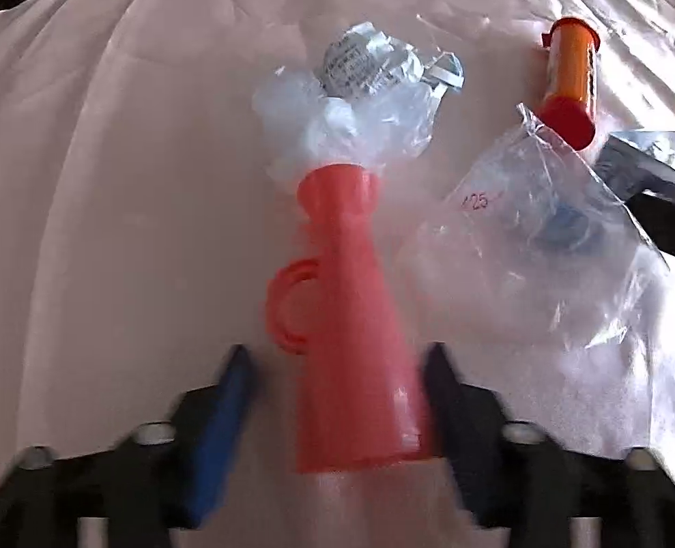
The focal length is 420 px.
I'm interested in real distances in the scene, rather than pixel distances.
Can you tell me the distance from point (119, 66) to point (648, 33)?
1.323 ft

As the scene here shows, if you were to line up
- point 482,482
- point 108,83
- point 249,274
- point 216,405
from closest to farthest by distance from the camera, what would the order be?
point 482,482
point 216,405
point 249,274
point 108,83

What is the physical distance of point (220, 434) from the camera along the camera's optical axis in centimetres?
8.4

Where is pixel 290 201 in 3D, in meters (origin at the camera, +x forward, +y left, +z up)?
(0.153, 0.017, 0.027)

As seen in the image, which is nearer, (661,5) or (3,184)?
(3,184)

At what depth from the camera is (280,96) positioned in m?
0.137

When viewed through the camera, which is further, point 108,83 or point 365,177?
point 108,83

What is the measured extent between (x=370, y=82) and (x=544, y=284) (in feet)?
0.314

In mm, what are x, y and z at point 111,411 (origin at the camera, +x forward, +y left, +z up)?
(116, 72, -45)

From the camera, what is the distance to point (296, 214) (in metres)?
0.151

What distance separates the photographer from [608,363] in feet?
0.415

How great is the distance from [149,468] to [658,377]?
0.167m

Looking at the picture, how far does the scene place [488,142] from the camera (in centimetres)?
17.0

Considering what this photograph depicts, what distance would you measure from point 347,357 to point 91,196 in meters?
0.129

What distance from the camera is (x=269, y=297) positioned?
0.427ft

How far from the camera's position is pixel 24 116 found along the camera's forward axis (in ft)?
0.579

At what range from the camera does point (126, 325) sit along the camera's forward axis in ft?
0.425

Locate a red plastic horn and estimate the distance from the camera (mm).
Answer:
(351, 328), 101 mm
